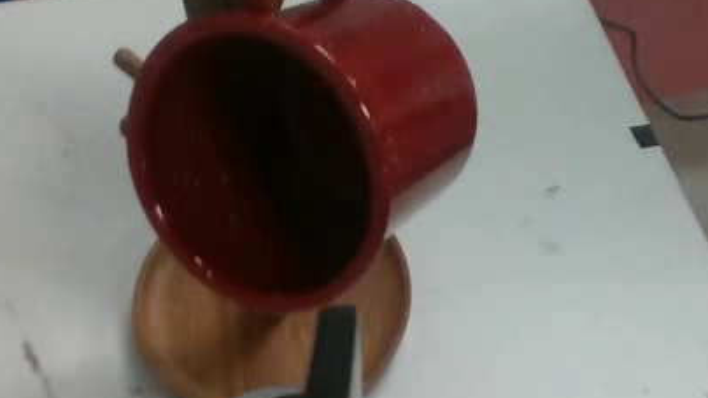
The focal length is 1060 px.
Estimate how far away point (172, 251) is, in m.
0.36
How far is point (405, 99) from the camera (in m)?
0.34
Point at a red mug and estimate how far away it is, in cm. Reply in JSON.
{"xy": [290, 134], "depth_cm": 43.1}
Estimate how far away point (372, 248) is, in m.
0.33
